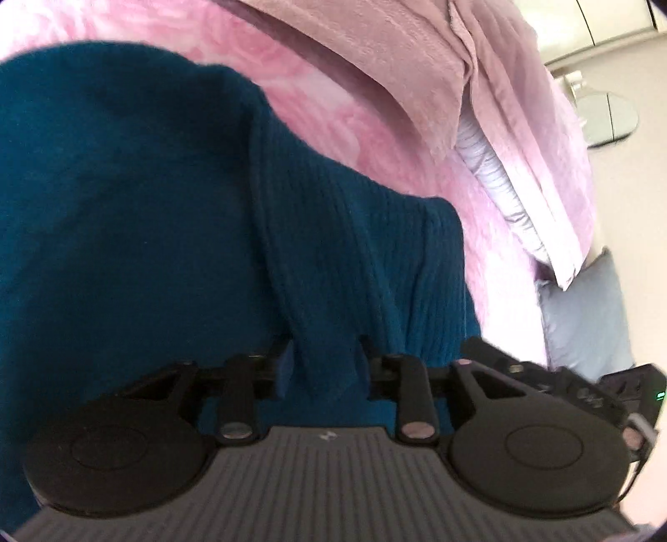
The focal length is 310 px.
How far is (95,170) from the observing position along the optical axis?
0.101 m

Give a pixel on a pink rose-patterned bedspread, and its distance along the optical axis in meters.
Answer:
(325,109), 0.213 meters

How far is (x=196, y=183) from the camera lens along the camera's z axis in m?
0.132

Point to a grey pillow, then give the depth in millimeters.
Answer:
(584, 316), 647 millimeters

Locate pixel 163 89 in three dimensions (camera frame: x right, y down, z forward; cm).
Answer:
(-8.2, -9.0, 12.0)

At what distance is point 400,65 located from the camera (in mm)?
200

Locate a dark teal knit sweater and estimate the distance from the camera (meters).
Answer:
(146,217), 0.115 meters

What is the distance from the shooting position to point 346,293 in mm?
150

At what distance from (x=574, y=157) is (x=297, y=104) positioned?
17.05 inches

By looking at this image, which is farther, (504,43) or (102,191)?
(504,43)

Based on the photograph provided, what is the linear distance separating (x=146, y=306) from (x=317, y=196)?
0.299 feet

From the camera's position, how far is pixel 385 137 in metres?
0.259

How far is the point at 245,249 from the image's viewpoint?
0.463 feet

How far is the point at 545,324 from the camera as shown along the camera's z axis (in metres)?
0.636

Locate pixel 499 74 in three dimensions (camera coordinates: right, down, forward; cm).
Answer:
(16.7, -19.2, 22.7)

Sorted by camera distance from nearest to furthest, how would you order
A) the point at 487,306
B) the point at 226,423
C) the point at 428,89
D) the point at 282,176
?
the point at 226,423 < the point at 282,176 < the point at 428,89 < the point at 487,306

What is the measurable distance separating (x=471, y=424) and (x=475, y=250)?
1.090 feet

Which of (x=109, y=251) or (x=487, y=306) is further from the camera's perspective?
(x=487, y=306)

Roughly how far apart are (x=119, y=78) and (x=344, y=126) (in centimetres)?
16.7

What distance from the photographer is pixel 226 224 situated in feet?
0.453
